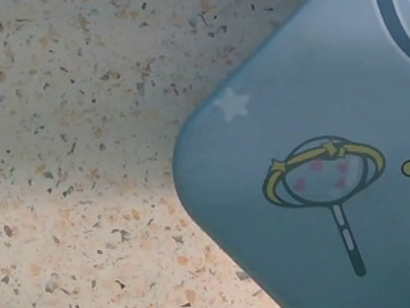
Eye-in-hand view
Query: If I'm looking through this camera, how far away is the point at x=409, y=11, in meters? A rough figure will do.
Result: It's roughly 0.09 m from the lens.
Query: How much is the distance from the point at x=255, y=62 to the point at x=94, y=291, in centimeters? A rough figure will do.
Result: Somewhere around 11 cm.
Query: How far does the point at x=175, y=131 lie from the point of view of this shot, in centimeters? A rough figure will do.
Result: It's about 17 cm away.
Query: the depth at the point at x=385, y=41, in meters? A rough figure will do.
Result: The point at x=385, y=41 sits about 0.09 m away.
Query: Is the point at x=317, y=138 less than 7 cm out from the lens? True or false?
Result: false
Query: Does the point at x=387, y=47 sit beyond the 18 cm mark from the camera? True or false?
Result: false
